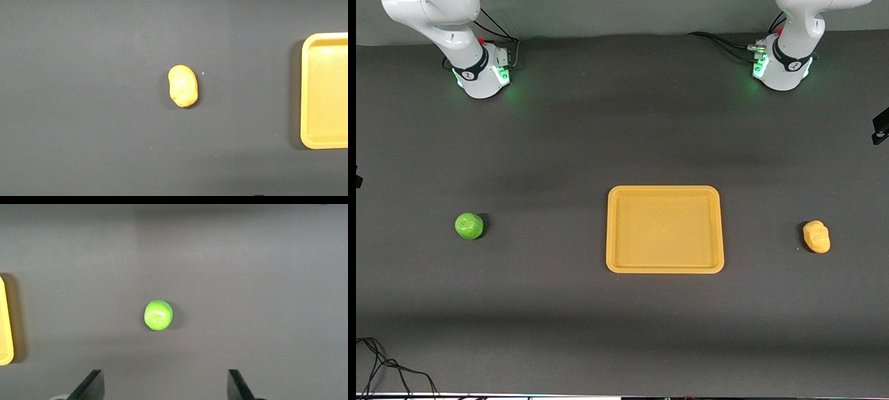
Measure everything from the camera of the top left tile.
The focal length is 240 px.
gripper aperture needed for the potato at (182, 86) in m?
0.064 m
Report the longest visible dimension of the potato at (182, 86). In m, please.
0.094 m
